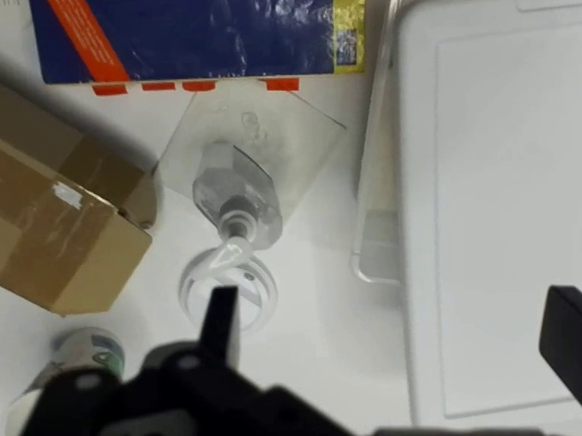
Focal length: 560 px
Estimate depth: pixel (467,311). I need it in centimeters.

41.6 cm

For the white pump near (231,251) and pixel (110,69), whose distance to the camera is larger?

pixel (110,69)

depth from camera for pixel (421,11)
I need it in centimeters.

34.3 cm

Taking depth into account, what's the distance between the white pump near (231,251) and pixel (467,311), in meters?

0.190 m

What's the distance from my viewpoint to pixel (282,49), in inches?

16.8 in

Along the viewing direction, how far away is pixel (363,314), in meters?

0.550 m

